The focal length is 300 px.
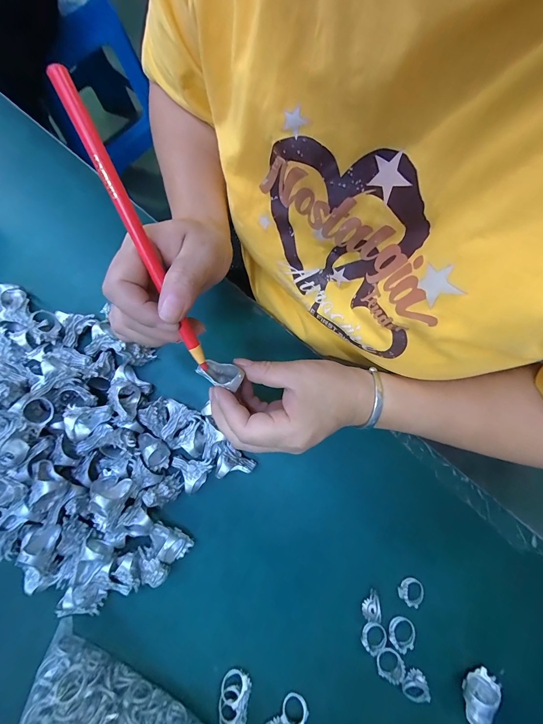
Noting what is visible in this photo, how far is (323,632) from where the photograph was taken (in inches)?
10.51

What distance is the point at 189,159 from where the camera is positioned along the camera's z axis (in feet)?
0.846

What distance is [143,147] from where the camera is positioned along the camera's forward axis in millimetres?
1002

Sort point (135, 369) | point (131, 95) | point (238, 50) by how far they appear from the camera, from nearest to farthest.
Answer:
point (238, 50)
point (135, 369)
point (131, 95)

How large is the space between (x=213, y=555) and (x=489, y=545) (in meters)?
0.259

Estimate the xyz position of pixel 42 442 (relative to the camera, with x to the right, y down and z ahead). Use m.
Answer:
(-0.201, 0.071, 0.264)

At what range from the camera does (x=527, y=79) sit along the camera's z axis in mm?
100

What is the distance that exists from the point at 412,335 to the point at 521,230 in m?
0.076

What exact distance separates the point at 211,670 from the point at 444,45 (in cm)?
42.3

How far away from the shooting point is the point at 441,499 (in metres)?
0.290

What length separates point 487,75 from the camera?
106mm

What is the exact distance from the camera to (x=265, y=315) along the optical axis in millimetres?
327

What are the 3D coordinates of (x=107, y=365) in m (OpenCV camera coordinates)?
(-0.162, 0.004, 0.298)

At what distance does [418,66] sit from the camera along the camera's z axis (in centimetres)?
11.4

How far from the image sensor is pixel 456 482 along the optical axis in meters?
0.292

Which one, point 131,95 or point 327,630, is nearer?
point 327,630

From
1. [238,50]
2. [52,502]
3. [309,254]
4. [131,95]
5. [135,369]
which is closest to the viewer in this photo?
[238,50]

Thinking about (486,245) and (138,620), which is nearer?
(486,245)

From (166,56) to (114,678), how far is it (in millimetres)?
485

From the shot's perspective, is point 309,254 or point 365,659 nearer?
point 309,254

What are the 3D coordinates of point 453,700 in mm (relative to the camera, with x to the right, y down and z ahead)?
(152, 283, 251)

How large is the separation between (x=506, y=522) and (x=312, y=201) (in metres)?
0.336
